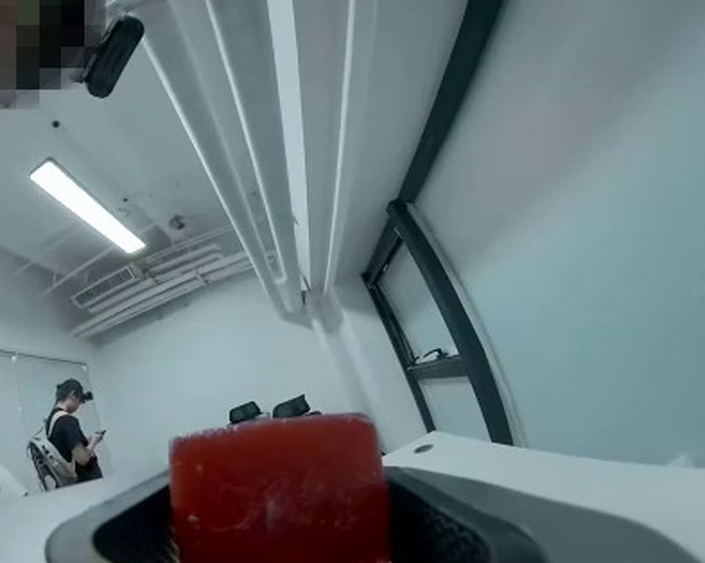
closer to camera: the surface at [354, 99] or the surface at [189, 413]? The surface at [354, 99]
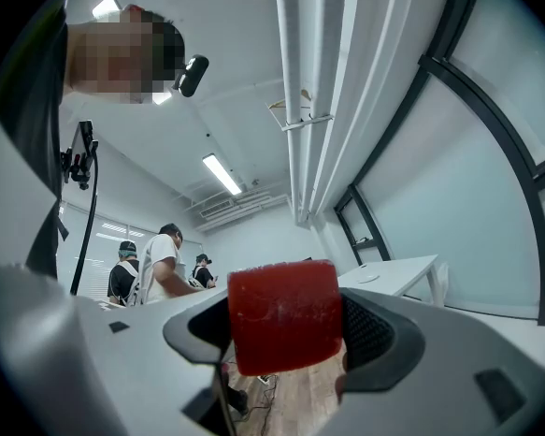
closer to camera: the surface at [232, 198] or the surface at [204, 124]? The surface at [204, 124]
